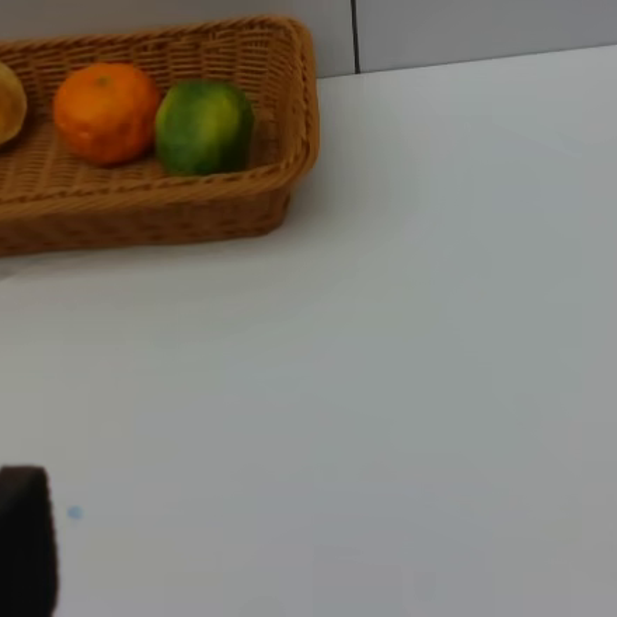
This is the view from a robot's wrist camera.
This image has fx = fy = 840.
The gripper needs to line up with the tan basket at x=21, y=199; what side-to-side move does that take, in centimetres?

17.6 cm left

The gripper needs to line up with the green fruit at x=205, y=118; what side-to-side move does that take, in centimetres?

7.1 cm left

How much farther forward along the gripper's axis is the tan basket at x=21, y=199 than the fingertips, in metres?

0.388 m

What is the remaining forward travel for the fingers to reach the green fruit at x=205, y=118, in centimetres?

44.0 cm

